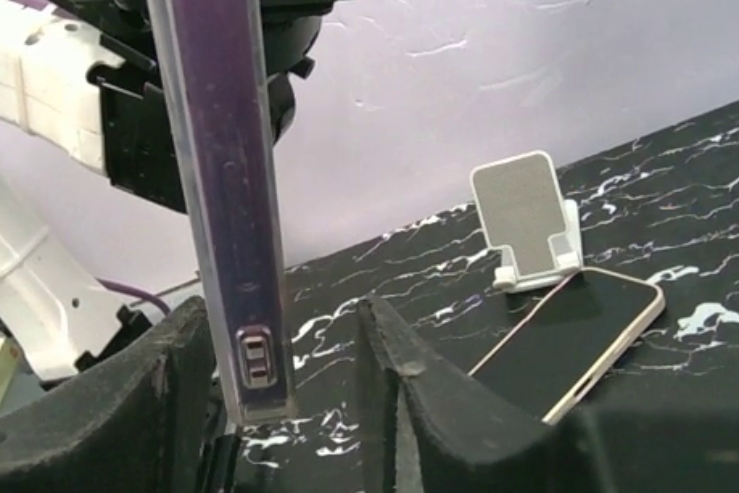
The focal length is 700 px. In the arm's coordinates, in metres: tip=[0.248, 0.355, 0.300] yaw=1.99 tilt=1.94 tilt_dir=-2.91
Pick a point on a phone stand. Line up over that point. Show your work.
Phone stand: pixel (530, 218)
Spot straight below the gripper: below the picture
Offset right in the picture ~ 0.098 m
Offset up in the picture ~ 0.362 m
Picture right, in the arm's axes = (cos(yaw), sin(yaw)) = (cos(1.99), sin(1.99)) = (-0.407, 0.913)
Picture up, in the arm's axes = (-sin(yaw), cos(yaw)) = (-0.913, -0.407)
Move = offset right * picture right + offset up * picture up = 0.098 * (-0.407, 0.913) + 0.362 * (-0.913, -0.407) = (-0.370, -0.058) m
New position = tip + move = (0.248, 0.355) + (-0.370, -0.058) = (-0.122, 0.297) m
Length of the move = sqrt((-0.370)**2 + (-0.058)**2) = 0.375 m
Lined up before moving (within 0.02 m)? 0.375 >= 0.02, so no
